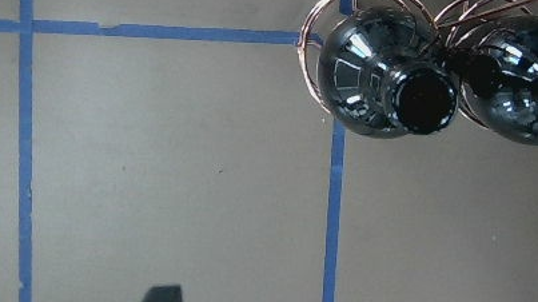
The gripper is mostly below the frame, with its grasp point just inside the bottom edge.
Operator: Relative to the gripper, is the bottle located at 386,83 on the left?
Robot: no
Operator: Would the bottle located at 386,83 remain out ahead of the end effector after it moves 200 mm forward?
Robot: no
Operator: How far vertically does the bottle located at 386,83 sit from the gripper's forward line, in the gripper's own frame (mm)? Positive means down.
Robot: -44
